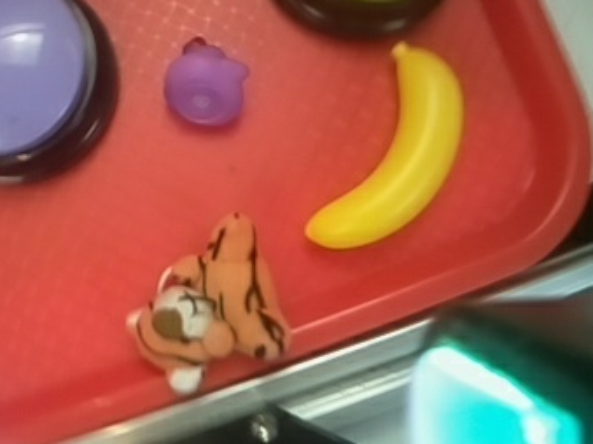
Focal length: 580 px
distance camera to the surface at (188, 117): 0.228 meters
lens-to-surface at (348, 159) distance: 0.249 meters
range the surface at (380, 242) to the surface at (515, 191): 0.063 meters
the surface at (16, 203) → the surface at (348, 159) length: 0.141 meters
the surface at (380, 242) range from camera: 0.249 meters
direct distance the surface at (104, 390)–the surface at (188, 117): 0.114 meters
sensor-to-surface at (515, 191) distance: 0.260 meters
